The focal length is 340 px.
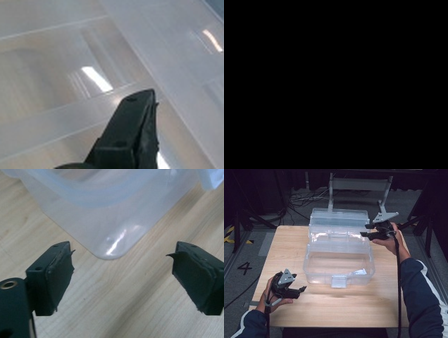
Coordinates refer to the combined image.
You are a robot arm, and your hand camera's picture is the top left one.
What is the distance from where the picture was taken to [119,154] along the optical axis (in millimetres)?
72

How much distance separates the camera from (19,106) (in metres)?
0.343

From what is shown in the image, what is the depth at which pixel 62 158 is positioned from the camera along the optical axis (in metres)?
0.309

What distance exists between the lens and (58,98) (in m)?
0.349

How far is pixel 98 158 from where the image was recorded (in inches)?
2.92

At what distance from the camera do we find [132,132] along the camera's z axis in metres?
0.078

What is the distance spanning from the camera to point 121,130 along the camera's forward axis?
3.14 inches

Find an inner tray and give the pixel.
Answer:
(14, 61)

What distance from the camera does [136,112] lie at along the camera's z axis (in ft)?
0.289
